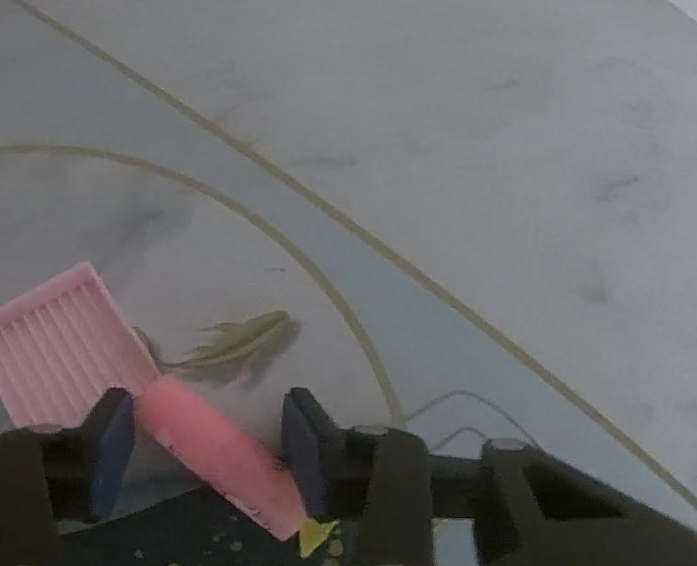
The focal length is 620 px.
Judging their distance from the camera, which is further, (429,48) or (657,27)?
(657,27)

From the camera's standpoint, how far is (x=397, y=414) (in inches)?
7.04

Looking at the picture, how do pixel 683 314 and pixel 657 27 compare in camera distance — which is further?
pixel 657 27

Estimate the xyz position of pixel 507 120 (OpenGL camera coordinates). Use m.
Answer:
(0.068, 0.066, -0.249)

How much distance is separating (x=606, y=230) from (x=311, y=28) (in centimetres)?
14.9

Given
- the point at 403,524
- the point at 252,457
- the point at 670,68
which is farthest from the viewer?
the point at 670,68

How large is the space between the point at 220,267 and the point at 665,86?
25.2 centimetres

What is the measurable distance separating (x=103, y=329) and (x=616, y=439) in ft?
0.54

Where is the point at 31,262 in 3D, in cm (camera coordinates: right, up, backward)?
(-9.9, 0.6, -17.8)

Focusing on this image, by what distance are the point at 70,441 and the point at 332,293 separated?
111 mm

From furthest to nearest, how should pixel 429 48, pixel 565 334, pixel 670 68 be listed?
pixel 670 68
pixel 429 48
pixel 565 334

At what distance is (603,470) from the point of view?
18.2 centimetres

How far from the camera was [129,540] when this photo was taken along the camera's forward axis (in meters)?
0.15

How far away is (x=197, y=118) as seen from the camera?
219 mm

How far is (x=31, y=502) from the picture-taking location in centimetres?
6.7

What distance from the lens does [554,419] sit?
18.8 centimetres

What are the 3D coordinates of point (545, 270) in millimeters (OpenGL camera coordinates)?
(70, 4, -214)

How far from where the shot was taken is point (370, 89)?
0.795 ft

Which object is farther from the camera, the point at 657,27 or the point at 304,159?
the point at 657,27

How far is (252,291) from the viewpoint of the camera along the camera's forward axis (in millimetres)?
189

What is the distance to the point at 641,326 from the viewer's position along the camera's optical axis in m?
0.21

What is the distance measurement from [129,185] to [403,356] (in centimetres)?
10.6

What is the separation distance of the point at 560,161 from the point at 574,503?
18.7 centimetres
